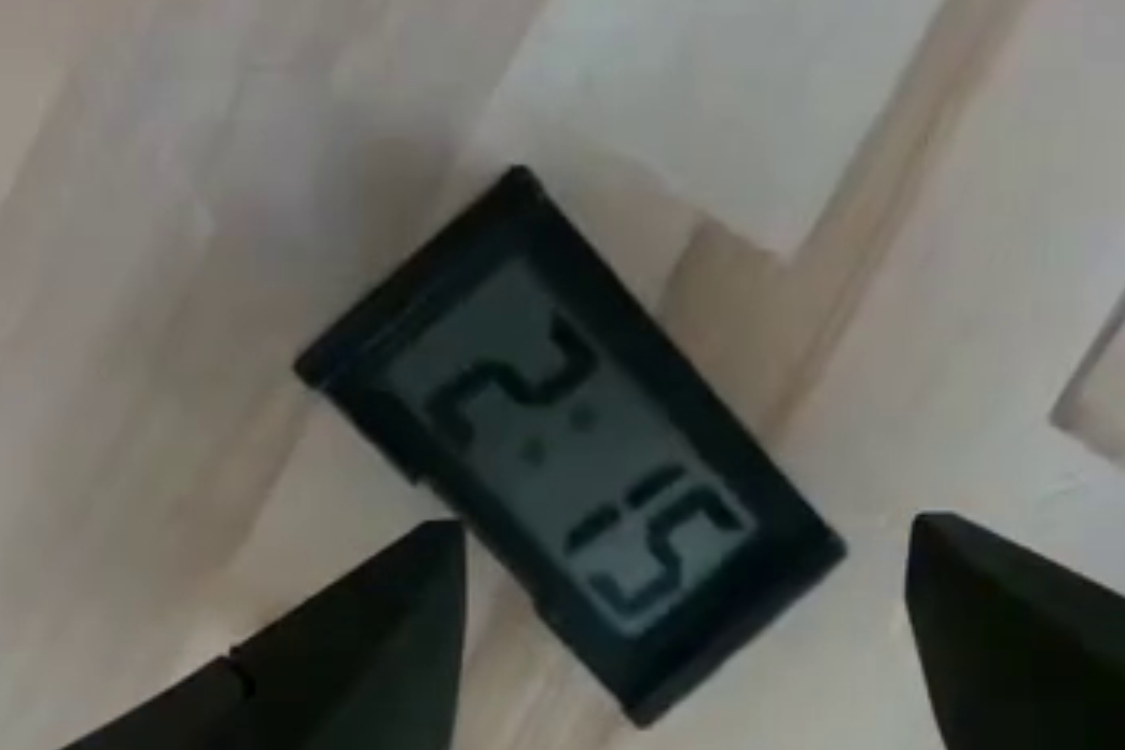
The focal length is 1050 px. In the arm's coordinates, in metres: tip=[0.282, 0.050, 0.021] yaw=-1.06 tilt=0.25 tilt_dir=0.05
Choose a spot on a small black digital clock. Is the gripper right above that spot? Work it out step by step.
Small black digital clock: pixel (499, 366)
Where the gripper would land: (684, 532)
Gap right in the picture ~ -0.021 m
Gap up in the picture ~ 0.021 m
Picture right, in the arm's axes = (cos(yaw), sin(yaw)) = (cos(-1.06), sin(-1.06)) = (0.489, -0.872)
Picture up, in the arm's axes = (-sin(yaw), cos(yaw)) = (0.872, 0.489)
Move = gap right * picture right + gap up * picture up = -0.021 * (0.489, -0.872) + 0.021 * (0.872, 0.489) = (0.008, 0.029) m
Goal = tip + move = (0.282, 0.050) + (0.008, 0.029) = (0.290, 0.079) m
Length of the move = sqrt(0.008**2 + 0.029**2) = 0.030 m
Lined up (within 0.02 m)? 0.030 >= 0.02, so no
